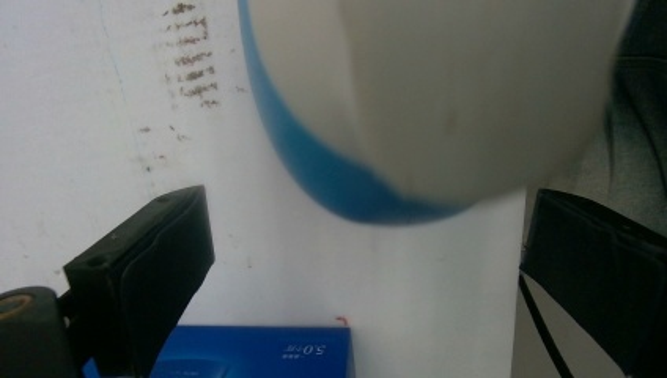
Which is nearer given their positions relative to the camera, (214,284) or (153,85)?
(153,85)

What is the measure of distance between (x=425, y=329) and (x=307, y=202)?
0.152 m

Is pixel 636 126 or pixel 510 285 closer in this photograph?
pixel 510 285

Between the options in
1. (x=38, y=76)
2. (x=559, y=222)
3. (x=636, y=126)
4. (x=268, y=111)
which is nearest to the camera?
(x=559, y=222)

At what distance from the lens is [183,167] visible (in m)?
0.274

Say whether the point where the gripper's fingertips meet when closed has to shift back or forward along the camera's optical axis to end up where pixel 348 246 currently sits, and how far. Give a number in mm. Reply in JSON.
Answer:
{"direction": "forward", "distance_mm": 166}

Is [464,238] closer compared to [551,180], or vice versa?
[464,238]

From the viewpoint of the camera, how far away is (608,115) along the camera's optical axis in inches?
13.85

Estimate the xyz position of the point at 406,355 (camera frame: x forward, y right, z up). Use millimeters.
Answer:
(305, 65, -148)

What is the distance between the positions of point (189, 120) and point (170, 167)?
0.141 ft

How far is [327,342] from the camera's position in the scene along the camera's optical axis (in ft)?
0.928

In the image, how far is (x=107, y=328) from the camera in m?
0.061

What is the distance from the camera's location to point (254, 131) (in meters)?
0.259

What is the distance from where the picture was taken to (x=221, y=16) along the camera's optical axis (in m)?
0.238

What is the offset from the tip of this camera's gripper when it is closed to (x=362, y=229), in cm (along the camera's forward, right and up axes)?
(16.0, 1.3, -2.4)

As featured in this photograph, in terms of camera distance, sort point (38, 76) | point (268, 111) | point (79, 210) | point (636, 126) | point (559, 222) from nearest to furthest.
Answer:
point (559, 222)
point (268, 111)
point (38, 76)
point (79, 210)
point (636, 126)

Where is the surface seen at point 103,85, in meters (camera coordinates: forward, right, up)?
(0.261, -0.178, 0.080)

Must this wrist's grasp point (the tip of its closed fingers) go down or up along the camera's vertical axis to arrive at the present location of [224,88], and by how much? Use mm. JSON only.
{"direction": "up", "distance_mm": 82}

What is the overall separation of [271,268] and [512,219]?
19.7 cm

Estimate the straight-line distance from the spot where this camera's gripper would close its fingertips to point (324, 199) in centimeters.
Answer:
15.4

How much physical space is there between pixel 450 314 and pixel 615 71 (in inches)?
11.95

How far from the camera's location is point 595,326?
0.238ft

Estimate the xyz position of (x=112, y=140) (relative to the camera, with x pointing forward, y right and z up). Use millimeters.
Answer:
(273, -179, 39)

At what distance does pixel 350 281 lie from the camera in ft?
0.946

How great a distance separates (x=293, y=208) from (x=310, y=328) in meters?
0.112

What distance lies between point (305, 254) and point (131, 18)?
22.0 centimetres

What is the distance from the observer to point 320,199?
0.880 feet
